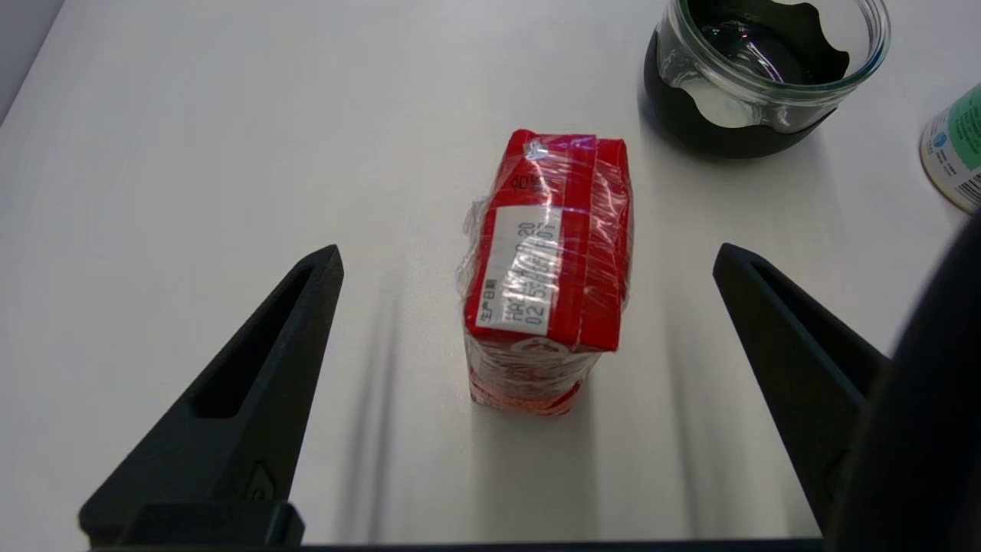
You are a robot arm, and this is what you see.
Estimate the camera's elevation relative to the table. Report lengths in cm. 17.8
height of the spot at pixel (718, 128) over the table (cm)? 2.5
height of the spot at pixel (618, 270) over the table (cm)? 8.9
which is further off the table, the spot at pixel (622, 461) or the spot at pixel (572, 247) spot at pixel (572, 247)
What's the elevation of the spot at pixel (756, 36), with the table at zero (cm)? 2.7
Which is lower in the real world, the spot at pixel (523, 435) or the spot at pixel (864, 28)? spot at pixel (523, 435)
